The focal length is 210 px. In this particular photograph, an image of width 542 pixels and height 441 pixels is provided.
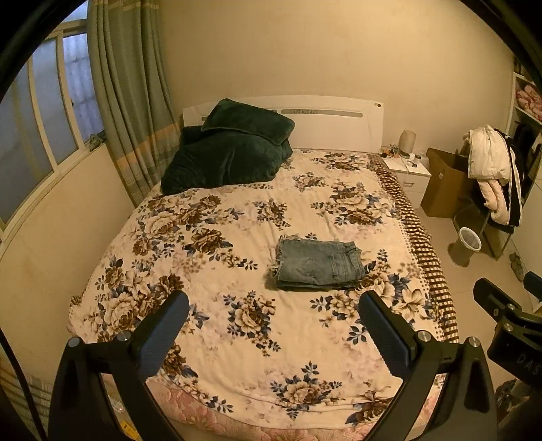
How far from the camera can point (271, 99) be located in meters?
1.55

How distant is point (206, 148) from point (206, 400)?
4.938ft

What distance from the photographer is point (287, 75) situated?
141.2 centimetres

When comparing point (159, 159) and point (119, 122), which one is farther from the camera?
point (159, 159)

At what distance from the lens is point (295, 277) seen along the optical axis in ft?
2.44

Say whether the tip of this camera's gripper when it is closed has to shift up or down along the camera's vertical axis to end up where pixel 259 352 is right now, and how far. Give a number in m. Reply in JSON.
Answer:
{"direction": "down", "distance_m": 0.382}

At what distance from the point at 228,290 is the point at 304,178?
0.92 metres

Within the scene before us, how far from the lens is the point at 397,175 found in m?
1.55

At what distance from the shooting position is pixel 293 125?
1621 millimetres

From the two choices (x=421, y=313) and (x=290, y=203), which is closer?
(x=421, y=313)

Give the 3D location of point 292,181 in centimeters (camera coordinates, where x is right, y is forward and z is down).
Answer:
(13.6, 136.4, -32.1)

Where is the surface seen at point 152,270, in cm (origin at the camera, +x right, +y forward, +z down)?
(-58.5, 88.1, 20.1)

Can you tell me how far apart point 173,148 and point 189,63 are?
2.927 ft

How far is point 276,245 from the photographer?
37.96 inches

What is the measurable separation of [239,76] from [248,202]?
122.9cm

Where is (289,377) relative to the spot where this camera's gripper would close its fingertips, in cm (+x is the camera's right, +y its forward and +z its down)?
(5.6, 41.9, 44.7)

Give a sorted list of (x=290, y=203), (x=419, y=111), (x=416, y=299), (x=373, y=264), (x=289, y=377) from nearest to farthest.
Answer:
(x=289, y=377), (x=416, y=299), (x=373, y=264), (x=290, y=203), (x=419, y=111)

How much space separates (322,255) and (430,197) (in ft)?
5.69

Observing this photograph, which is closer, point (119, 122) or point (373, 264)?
point (373, 264)

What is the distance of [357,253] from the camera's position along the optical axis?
2.615ft

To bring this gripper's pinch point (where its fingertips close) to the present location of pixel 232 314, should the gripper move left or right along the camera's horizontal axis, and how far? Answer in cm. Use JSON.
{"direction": "left", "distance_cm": 14.7}

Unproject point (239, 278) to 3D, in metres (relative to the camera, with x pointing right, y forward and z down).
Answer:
(-0.136, 0.843, 0.204)

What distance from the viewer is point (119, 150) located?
1.15 metres

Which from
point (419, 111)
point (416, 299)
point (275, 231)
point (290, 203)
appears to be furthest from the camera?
point (419, 111)

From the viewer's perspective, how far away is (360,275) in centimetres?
72.6

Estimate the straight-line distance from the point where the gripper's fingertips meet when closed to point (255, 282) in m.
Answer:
0.72

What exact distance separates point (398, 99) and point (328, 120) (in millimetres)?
754
